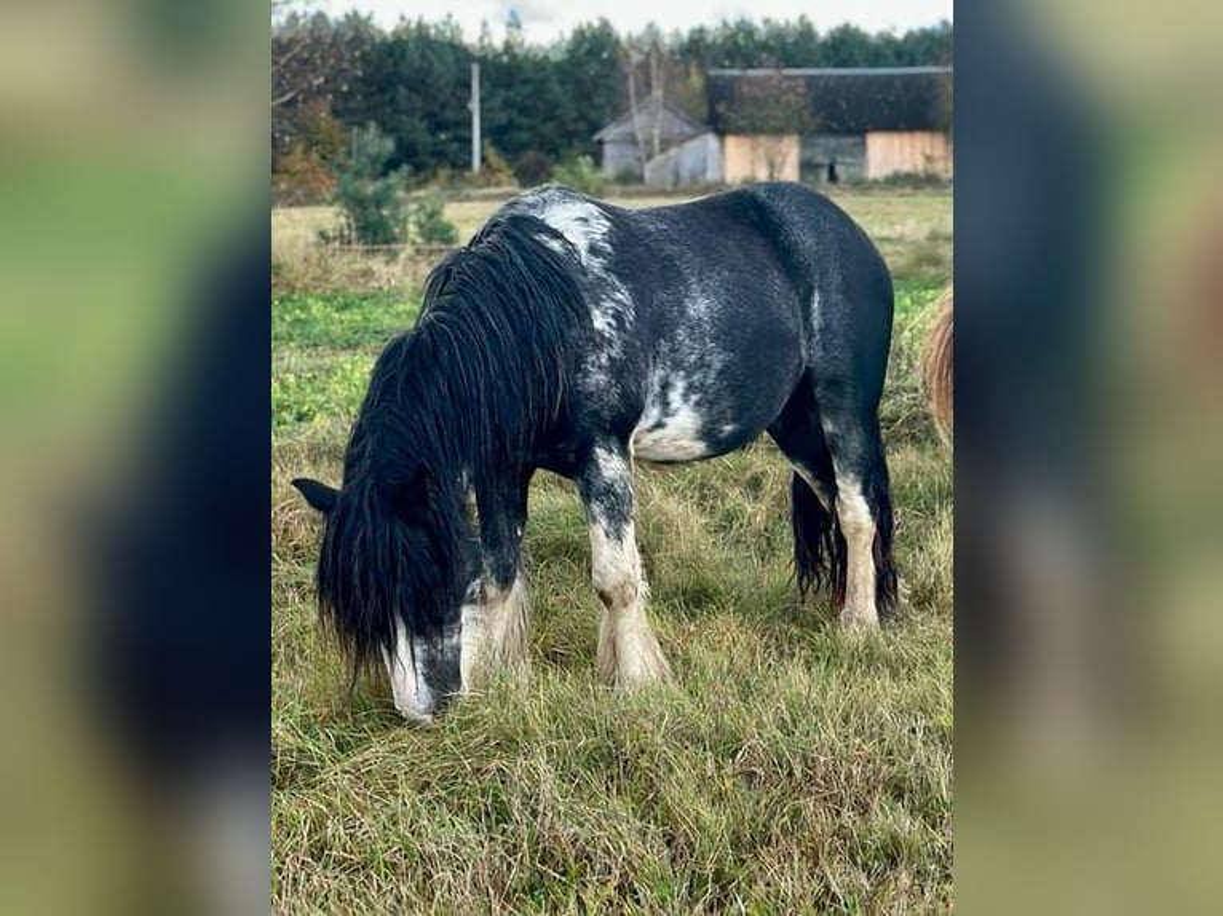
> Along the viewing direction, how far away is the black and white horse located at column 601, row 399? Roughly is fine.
4.7 m.
